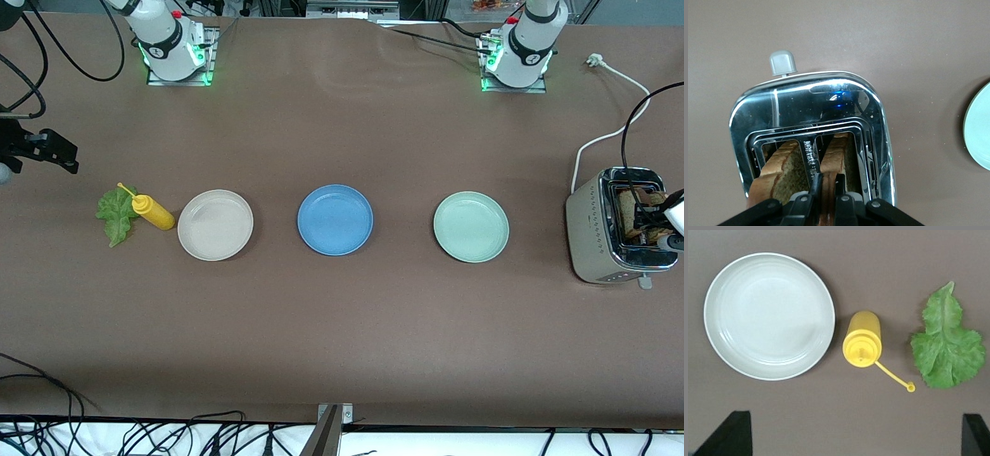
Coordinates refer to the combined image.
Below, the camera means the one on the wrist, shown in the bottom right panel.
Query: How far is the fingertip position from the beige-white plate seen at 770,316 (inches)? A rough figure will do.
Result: Roughly 17 in
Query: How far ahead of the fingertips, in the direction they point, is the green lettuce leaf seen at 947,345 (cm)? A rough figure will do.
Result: Roughly 40 cm
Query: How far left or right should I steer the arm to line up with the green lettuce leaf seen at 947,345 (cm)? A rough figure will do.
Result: Right 12 cm
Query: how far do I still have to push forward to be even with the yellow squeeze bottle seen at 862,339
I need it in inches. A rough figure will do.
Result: Roughly 10 in
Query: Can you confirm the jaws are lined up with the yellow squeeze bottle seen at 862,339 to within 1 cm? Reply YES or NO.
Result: NO
